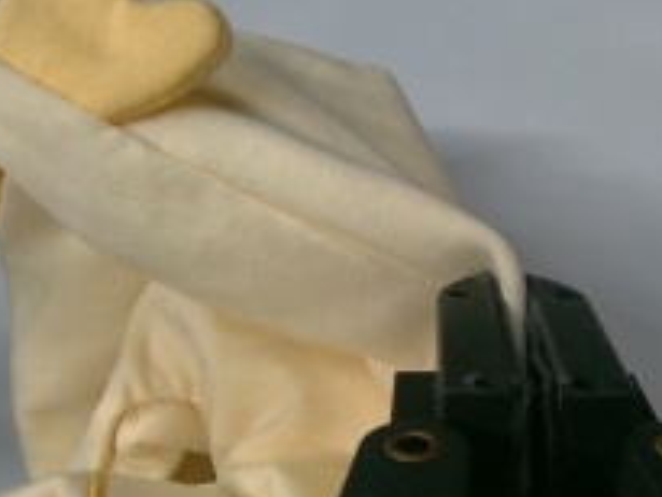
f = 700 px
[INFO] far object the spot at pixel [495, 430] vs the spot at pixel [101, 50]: spot at pixel [101, 50]
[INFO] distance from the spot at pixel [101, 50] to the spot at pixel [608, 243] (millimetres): 145
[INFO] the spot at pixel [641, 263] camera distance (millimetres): 193
